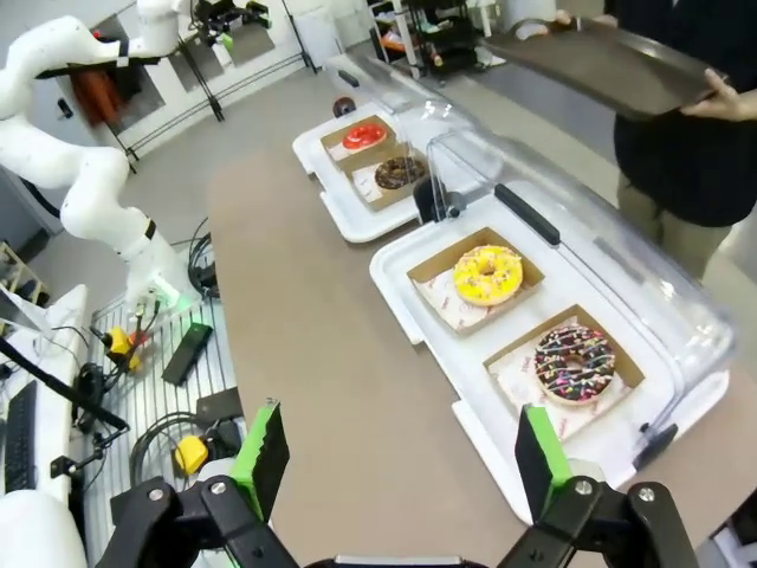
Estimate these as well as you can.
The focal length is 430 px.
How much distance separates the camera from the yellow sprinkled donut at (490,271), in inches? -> About 22.7 in.
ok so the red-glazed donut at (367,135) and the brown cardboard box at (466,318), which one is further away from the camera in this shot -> Probably the red-glazed donut.
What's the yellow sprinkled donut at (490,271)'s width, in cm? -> Looks like 9.0 cm.
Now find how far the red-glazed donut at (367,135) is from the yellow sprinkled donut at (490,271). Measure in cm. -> Approximately 44.8 cm.
